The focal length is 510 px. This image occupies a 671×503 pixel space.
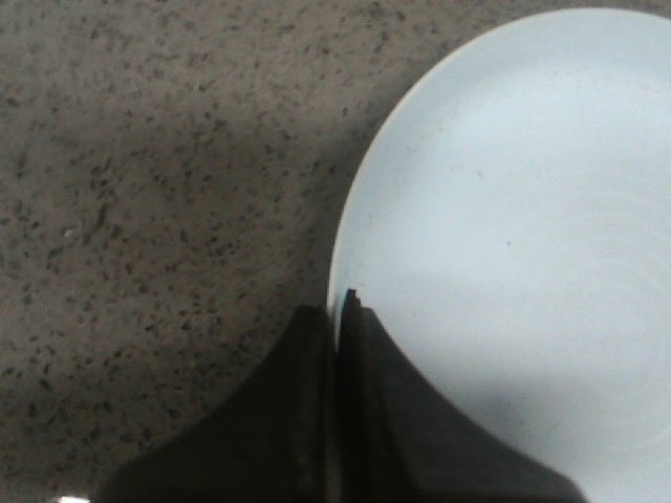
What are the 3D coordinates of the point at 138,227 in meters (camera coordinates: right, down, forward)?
(-0.055, 0.000, 0.143)

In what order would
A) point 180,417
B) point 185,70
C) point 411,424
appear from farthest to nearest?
point 185,70, point 180,417, point 411,424

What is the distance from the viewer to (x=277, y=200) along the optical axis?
0.151 meters

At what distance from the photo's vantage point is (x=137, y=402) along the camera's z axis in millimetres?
133

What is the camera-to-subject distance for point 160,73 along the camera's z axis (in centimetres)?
15.4

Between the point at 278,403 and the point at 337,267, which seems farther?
the point at 337,267

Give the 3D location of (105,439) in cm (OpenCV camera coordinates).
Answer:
(-5.8, 5.3, 13.0)

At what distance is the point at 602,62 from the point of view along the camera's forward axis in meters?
0.168

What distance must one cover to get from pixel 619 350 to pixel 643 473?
1.41 inches

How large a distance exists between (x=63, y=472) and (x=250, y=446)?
8.9 cm

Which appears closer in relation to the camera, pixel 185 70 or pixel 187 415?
pixel 187 415

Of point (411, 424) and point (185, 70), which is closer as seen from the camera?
point (411, 424)

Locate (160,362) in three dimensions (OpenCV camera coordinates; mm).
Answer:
(-46, 35, 136)

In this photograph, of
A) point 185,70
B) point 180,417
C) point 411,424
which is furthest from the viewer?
point 185,70

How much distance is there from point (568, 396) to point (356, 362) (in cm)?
9.3

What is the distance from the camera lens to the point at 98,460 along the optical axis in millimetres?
129

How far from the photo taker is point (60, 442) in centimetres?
12.8

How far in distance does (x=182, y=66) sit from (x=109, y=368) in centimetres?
8.8

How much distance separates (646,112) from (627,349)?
7.8 cm

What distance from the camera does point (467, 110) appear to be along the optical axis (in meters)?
0.161

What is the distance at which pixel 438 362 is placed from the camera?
0.152 m

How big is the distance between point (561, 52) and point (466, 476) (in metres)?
0.145

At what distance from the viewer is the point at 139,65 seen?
0.502 feet
